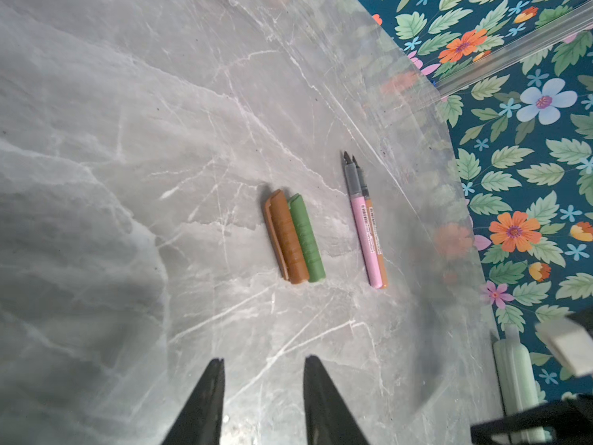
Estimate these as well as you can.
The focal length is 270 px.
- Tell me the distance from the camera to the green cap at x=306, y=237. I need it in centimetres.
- approximately 18.3 centimetres
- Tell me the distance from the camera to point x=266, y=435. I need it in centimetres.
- approximately 14.3 centimetres
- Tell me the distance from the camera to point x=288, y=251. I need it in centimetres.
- approximately 17.0 centimetres
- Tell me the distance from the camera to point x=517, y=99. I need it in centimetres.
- approximately 66.7 centimetres
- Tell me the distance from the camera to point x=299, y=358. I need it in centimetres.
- approximately 17.2 centimetres
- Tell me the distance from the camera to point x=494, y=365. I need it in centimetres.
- approximately 55.6 centimetres
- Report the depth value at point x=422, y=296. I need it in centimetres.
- approximately 35.2 centimetres
